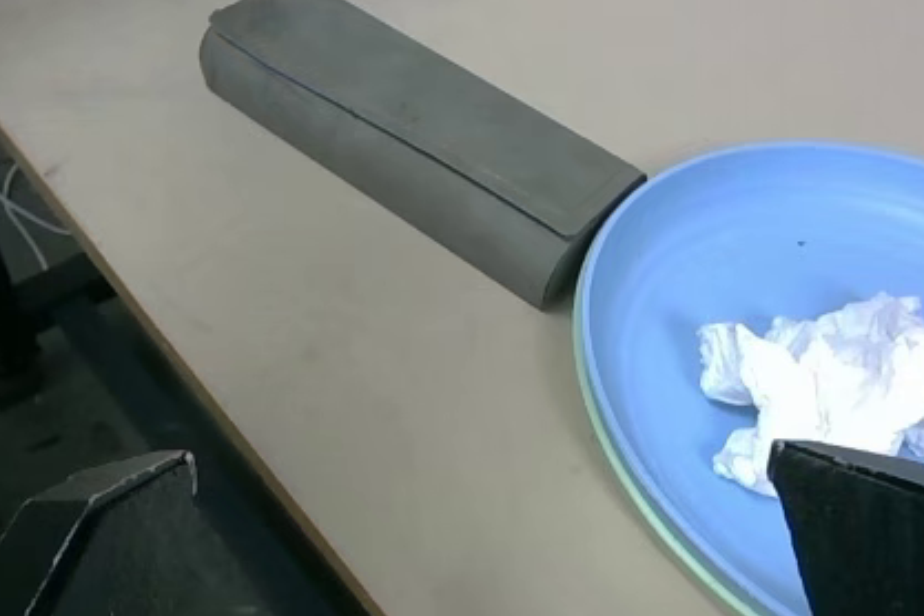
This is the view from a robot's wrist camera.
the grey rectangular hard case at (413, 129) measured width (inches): 2
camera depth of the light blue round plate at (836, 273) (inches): 11
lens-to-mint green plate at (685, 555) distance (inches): 8
